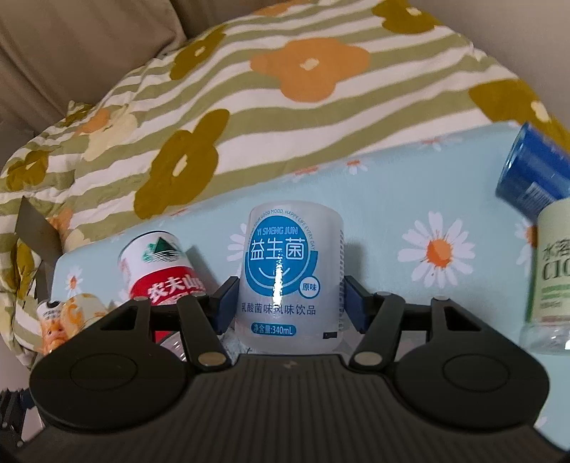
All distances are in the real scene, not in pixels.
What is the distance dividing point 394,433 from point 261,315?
3.32 inches

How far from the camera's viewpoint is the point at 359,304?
0.10 metres

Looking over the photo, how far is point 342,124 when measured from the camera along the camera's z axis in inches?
16.66

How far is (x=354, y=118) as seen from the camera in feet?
1.38

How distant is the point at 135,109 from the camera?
27.08 inches

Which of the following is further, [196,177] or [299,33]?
[299,33]

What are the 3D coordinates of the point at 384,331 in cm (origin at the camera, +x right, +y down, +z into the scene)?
(2.8, 3.2, 6.9)

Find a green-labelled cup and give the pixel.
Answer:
[552, 278]

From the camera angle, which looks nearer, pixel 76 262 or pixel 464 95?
pixel 76 262

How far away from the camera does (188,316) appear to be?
0.256ft

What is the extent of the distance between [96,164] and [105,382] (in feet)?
2.74

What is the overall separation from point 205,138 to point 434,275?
18.38 inches

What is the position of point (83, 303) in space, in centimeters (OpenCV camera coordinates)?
(-20.2, 7.9, 19.3)

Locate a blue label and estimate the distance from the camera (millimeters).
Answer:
(290, 278), 114 millimeters

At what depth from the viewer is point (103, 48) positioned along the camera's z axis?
75.0 centimetres

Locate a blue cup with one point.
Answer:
(531, 175)

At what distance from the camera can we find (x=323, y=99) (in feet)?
1.50

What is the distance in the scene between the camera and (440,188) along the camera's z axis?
0.19 m

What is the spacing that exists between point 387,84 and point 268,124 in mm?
240

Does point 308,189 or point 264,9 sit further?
point 264,9
